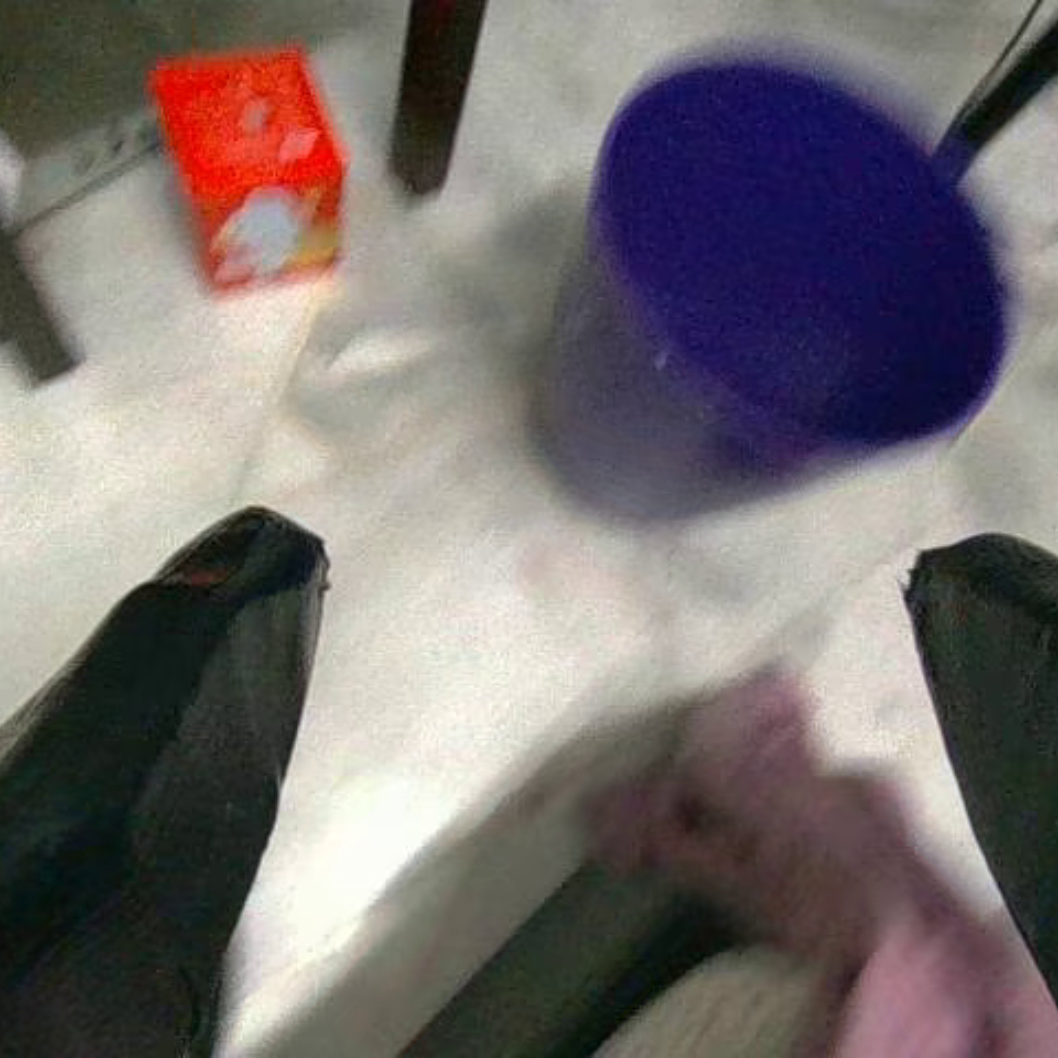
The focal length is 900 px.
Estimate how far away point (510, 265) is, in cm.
83.0
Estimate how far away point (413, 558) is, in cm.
71.1
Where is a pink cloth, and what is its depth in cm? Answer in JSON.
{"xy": [787, 884], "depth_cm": 38.8}
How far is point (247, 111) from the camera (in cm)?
64.6
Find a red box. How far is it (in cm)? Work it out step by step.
Position in the image: (247, 164)
Edges: (180, 185), (337, 140)
Size in the image = √((337 - 180)² + (185 - 140)²) = 163 px
Actual size ≈ 11.9 cm
Depth = focal length · actual size / size in the image = 900 · 11.9 / 163 = 65.7 cm
